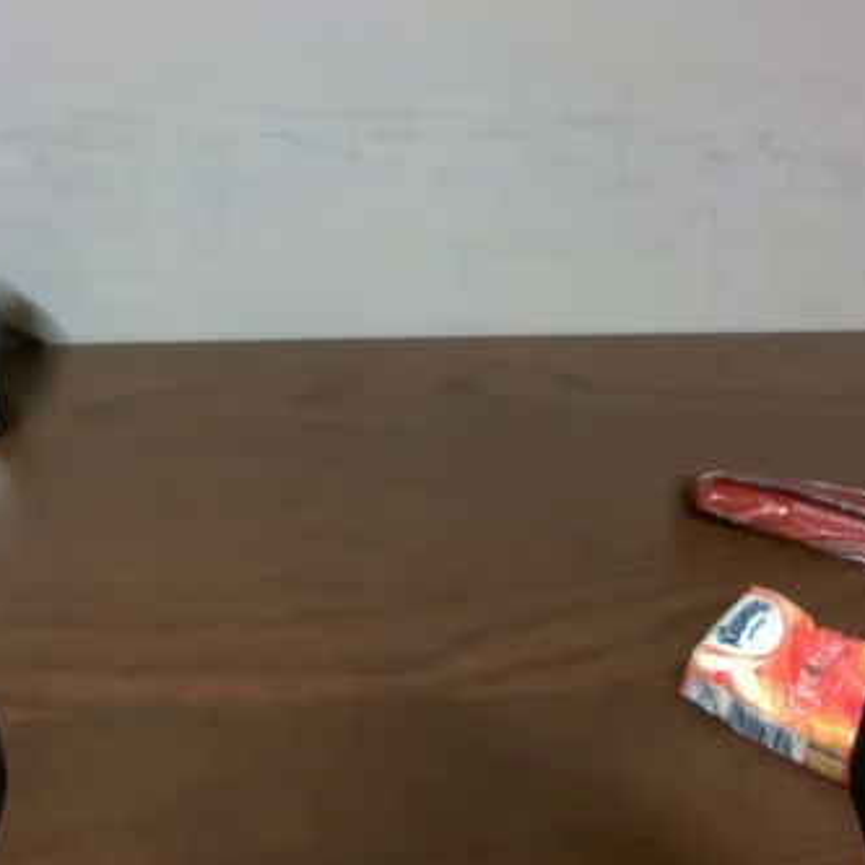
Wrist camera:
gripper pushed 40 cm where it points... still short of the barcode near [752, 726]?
no
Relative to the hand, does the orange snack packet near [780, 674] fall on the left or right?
right
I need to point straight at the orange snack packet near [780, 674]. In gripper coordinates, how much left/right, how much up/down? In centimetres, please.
right by 13.1 / down by 12.6
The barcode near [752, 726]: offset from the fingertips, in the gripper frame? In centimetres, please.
right by 12.1 / down by 14.3 / forward by 16.9
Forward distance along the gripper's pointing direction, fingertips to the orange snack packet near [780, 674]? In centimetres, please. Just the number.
17.6
